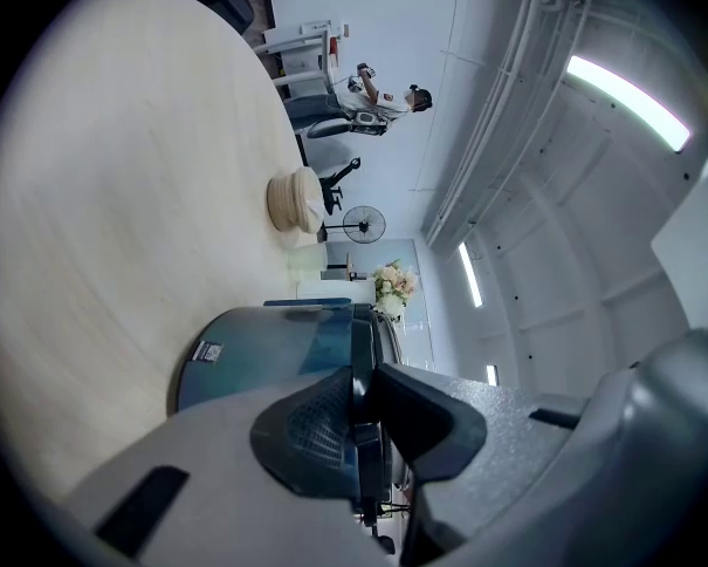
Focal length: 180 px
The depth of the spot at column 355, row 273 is 122 inches.
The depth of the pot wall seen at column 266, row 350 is 5 inches.
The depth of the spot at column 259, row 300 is 12 inches.
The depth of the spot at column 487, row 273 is 128 inches.
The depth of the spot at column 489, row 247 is 122 inches.
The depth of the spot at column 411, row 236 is 181 inches.
